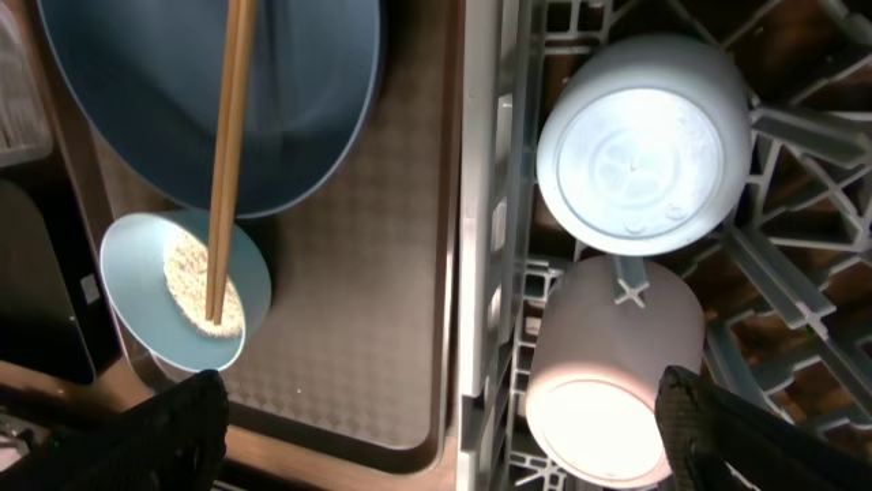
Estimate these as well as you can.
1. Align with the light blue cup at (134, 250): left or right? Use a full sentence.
Compared with the jaws, the light blue cup at (134, 250) is off to the left.
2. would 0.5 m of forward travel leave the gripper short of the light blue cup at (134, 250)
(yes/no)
No.
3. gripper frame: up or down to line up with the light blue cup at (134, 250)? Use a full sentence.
In the end effector's frame, the vertical direction toward the light blue cup at (134, 250) is down.
